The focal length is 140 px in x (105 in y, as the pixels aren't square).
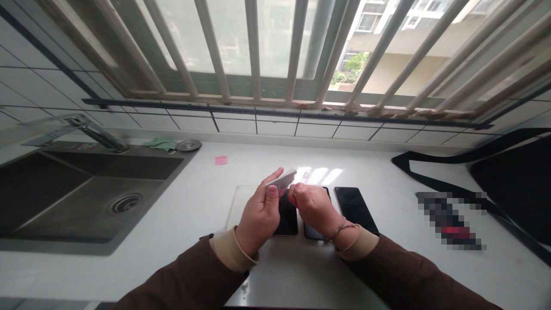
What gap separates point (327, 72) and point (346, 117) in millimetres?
190

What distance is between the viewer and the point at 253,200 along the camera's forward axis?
0.248 metres

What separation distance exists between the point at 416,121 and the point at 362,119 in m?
0.190

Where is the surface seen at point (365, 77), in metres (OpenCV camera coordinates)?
(0.236, -0.287, 0.378)

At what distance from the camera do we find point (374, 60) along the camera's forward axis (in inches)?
13.78

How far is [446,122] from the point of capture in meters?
0.475

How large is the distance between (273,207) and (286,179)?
7.5 cm

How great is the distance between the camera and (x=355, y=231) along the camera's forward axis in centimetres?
23.3

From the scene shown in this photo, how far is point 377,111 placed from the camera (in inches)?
17.46

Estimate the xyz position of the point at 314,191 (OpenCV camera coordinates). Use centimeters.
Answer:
(6.6, 9.0, 25.9)

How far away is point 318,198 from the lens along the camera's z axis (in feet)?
0.823

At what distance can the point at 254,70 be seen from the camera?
1.238ft

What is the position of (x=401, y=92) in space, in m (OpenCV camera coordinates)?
(0.641, -0.440, 0.723)

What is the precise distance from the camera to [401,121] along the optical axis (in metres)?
0.478

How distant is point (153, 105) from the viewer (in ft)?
1.507
